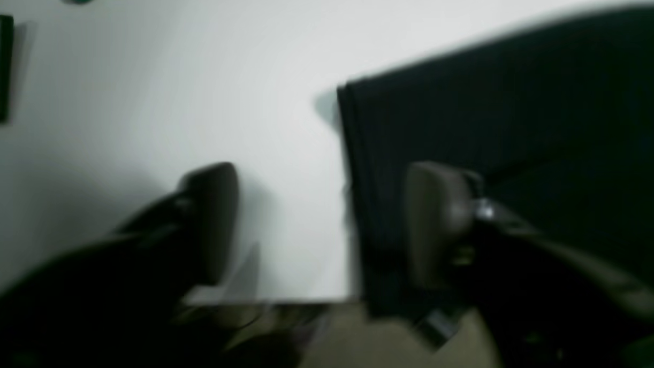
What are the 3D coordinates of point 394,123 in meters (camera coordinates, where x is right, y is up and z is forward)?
(0.054, 0.048, 0.232)

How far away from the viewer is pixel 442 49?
9.11 inches

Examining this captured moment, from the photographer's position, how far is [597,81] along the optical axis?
208 millimetres

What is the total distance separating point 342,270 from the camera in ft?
0.779

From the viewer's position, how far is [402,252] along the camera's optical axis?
0.726 feet

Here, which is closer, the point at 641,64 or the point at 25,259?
the point at 641,64

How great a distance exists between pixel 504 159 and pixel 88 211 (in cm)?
38.5

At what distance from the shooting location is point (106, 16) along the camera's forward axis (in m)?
0.288

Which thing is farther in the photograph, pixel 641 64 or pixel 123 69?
pixel 123 69

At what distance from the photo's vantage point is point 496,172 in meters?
0.223

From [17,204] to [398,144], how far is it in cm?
39.3

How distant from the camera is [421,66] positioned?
0.761ft

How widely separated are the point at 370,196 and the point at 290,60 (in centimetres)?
13.7

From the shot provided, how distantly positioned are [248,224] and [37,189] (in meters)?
0.236

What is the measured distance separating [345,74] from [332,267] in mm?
162

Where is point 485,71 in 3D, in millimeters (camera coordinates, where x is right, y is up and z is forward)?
(122, 87, 224)

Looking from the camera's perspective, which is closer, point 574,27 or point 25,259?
point 574,27

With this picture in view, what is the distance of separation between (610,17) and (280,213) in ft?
0.953

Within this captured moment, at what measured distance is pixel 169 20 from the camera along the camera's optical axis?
0.274 metres

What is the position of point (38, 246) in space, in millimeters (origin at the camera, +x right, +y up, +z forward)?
(-301, -66, 298)

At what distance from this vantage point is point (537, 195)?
21.7 cm
